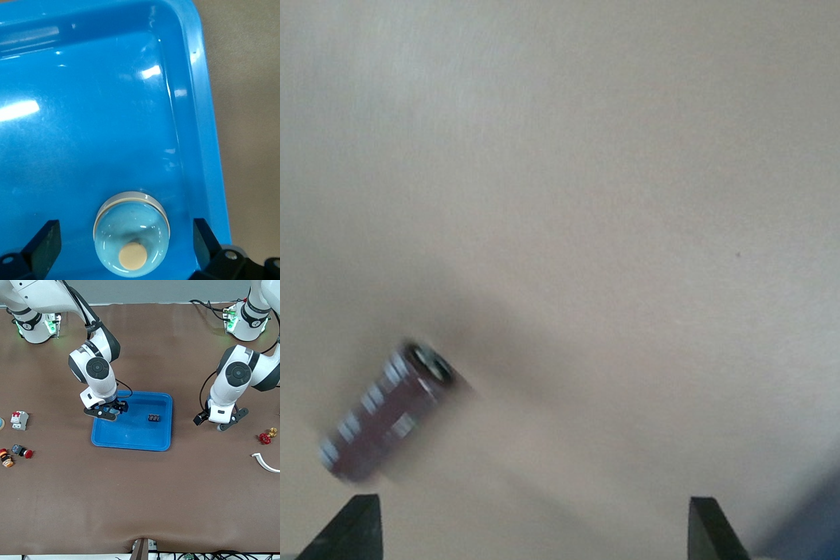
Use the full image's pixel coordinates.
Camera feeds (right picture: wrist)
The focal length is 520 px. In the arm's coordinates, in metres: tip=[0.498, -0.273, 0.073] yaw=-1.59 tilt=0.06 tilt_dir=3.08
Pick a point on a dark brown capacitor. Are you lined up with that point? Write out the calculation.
Dark brown capacitor: at (385, 413)
Going straight down, the gripper lands at: (546, 433)
Offset right in the picture: about -0.066 m
Offset up in the picture: about 0.020 m
Picture right, in the arm's axes = (cos(yaw), sin(yaw)) = (cos(-1.59), sin(-1.59)) = (-0.019, -1.000)
Picture up, in the arm's axes = (-sin(yaw), cos(yaw)) = (1.000, -0.019)
Move = offset right * picture right + offset up * picture up = -0.066 * (-0.019, -1.000) + 0.020 * (1.000, -0.019) = (0.021, 0.066) m
Target = tip + move = (0.498, -0.273) + (0.021, 0.066) = (0.519, -0.207) m
Distance to move = sqrt(0.021^2 + 0.066^2) = 0.069 m
Lined up (within 0.02 m)? 0.069 >= 0.02, so no
